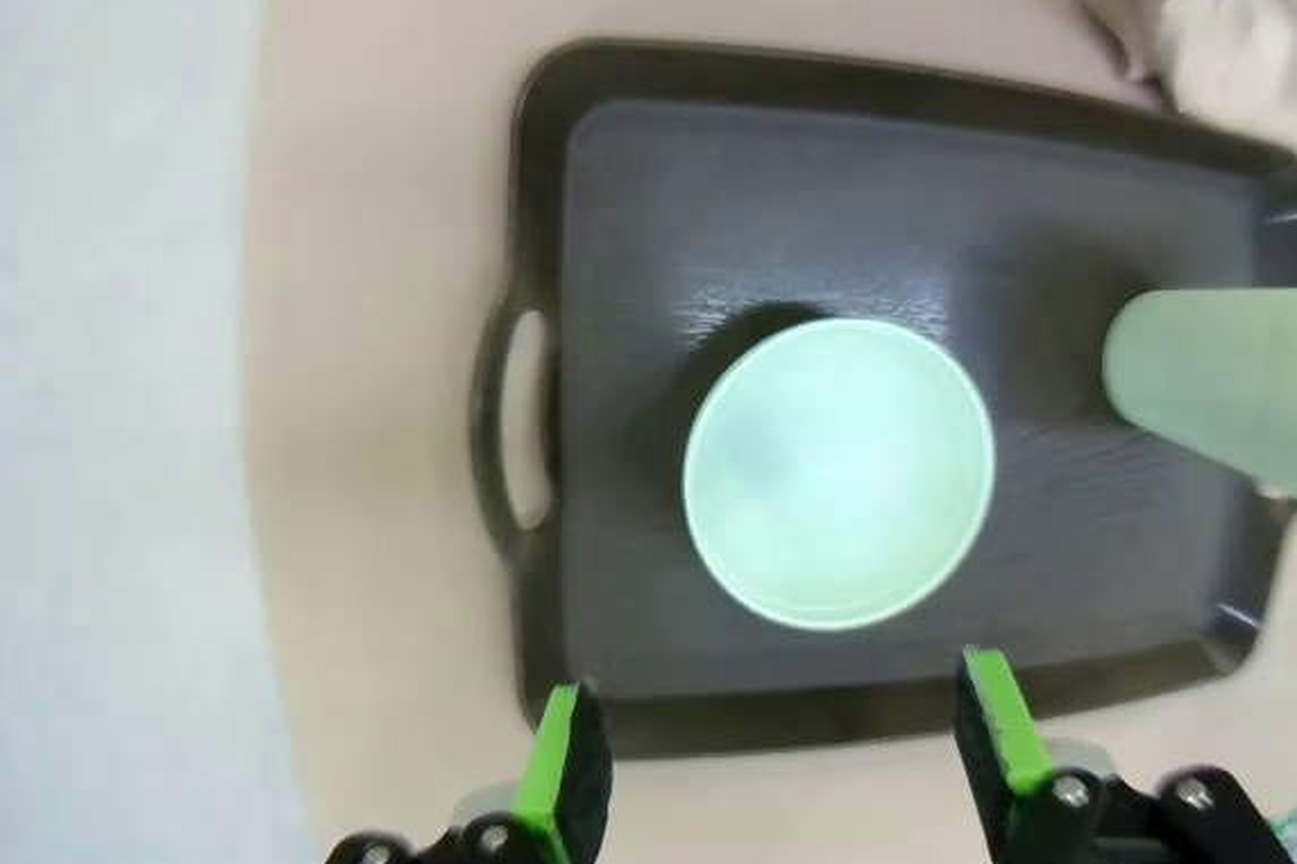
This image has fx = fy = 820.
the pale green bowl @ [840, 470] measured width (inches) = 4.9
